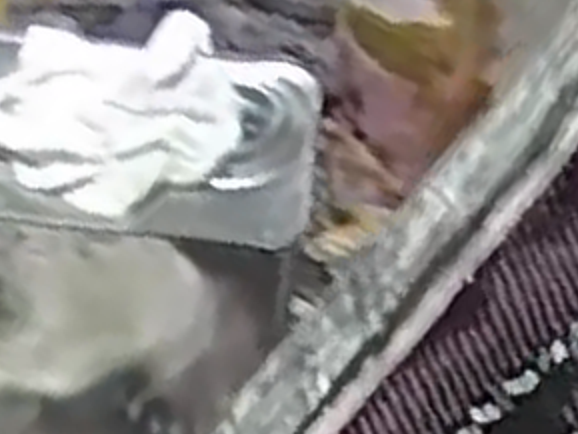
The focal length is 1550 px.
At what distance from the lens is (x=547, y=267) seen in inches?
16.88

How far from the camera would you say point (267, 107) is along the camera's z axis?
2.122 ft

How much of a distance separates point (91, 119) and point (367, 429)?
22.2 centimetres

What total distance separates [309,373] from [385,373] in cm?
3.3

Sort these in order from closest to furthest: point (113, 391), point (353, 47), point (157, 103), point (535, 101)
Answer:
point (535, 101) < point (157, 103) < point (113, 391) < point (353, 47)

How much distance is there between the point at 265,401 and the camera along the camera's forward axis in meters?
0.464

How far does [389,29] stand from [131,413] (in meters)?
0.262

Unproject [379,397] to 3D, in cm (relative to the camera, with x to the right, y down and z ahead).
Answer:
(2.5, 5.0, 44.0)

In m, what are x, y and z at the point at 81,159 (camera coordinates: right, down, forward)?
(-0.082, -0.023, 0.603)

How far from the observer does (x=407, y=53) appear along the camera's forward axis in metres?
0.881

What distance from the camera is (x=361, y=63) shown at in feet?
2.994

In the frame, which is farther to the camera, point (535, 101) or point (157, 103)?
point (157, 103)

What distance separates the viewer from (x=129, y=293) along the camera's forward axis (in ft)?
2.885

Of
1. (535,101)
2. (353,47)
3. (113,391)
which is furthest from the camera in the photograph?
(353,47)

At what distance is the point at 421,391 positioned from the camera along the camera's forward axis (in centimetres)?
43.9

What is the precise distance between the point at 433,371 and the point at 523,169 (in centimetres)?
6.4

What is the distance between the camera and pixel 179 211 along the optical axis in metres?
0.599

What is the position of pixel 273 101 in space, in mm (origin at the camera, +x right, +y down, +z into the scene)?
(-7, -49, 648)

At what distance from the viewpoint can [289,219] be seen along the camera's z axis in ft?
1.965

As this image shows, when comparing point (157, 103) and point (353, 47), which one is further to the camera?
point (353, 47)

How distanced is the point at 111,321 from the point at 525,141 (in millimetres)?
499

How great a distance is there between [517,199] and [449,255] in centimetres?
2.3
